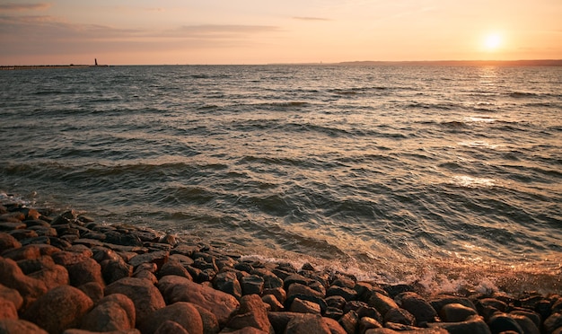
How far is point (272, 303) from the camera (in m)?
4.314
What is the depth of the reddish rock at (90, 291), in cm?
354.1
